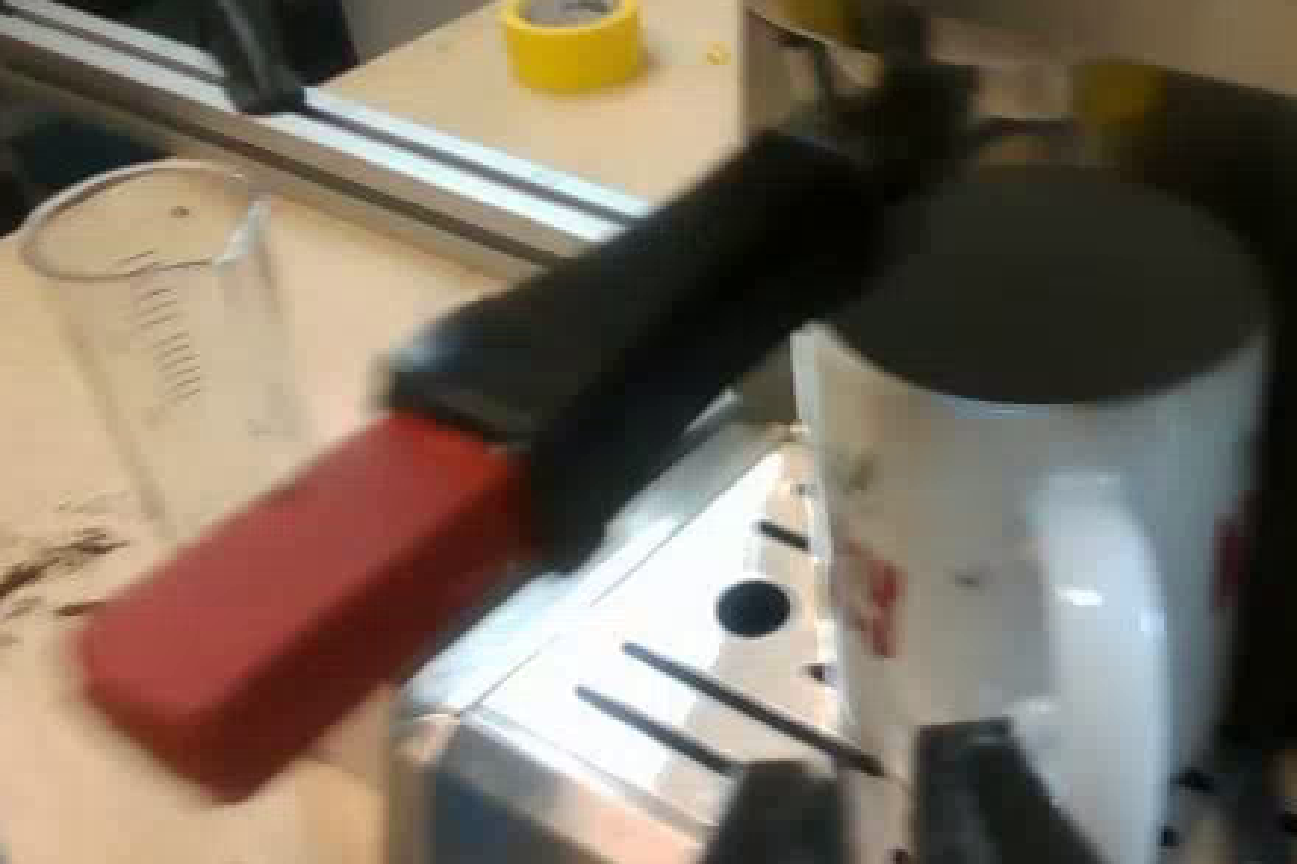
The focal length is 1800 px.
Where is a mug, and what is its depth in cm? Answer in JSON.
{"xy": [1036, 473], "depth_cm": 28.7}
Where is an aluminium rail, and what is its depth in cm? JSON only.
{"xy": [313, 134], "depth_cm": 65.0}
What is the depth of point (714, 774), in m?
0.352
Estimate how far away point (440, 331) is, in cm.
21.7
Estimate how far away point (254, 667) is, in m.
0.179
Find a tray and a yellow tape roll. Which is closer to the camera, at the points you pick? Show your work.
Tray: at (652, 753), depth ≈ 35.7 cm
Yellow tape roll: at (573, 30), depth ≈ 71.8 cm
Depths: 35.7 < 71.8
Closer: tray
